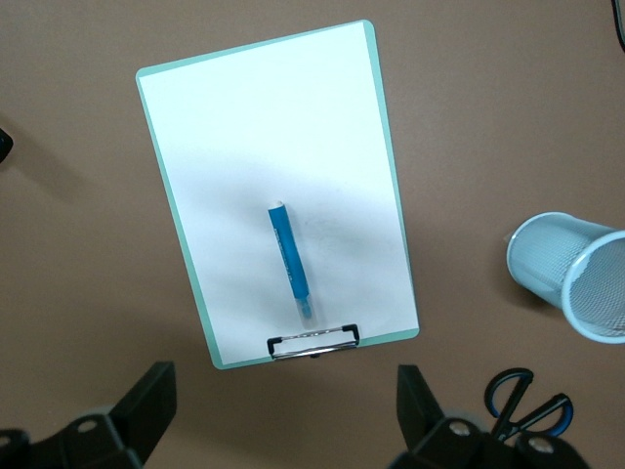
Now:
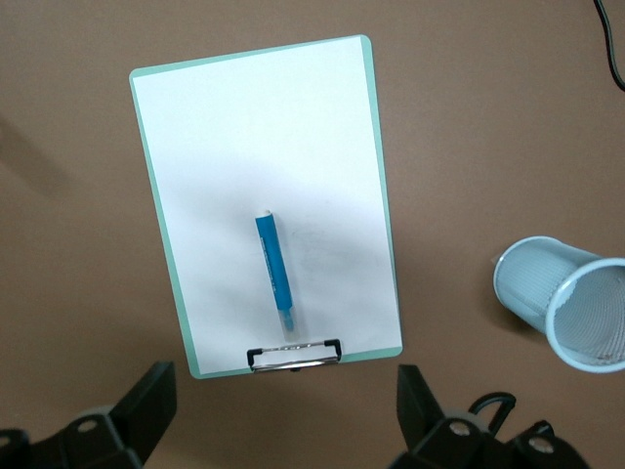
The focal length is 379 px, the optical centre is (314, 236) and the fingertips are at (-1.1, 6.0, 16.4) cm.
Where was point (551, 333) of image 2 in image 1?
[567, 307]
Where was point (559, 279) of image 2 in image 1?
[573, 254]
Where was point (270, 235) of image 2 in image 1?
[283, 226]
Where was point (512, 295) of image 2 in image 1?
[526, 272]
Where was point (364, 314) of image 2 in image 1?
[380, 298]
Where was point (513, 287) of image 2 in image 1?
[527, 264]
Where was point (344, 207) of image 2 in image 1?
[355, 194]
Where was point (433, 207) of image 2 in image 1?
[443, 189]
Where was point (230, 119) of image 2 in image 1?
[238, 113]
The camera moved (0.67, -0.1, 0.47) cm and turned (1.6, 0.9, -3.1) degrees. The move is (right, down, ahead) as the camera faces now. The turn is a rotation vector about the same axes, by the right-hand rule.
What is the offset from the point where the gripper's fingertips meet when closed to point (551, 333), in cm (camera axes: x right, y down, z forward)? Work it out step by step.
Match in image 1: (567, 307)
Lens distortion: small
Corrected for the turn = (567, 307) rotated by (-1.6, -0.9, 3.1) degrees = (556, 331)
Disparity in x = 556 - 551 = 5 px, too small to triangulate
Estimated depth ~ 27.9 cm
Right of the camera ~ 17.6 cm
Down from the camera ~ 7.3 cm
Offset = (right, down, depth) - fingertips = (17.6, 7.3, 27.9) - (-1.1, 6.0, 16.4) = (18.7, 1.3, 11.5) cm
Between the fingers? no
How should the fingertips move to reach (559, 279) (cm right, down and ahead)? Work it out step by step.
Match in image 1: (573, 254)
Lens distortion: small
Corrected for the turn = (573, 254) rotated by (-1.6, -0.9, 3.1) degrees = (563, 278)
Disparity in x = 563 - 559 = 4 px, too small to triangulate
Estimated depth ~ 28.0 cm
Right of the camera ~ 18.2 cm
Down from the camera ~ 3.3 cm
Offset = (right, down, depth) - fingertips = (18.2, 3.3, 28.0) - (-1.1, 6.0, 16.4) = (19.3, -2.7, 11.6) cm
Between the fingers? no
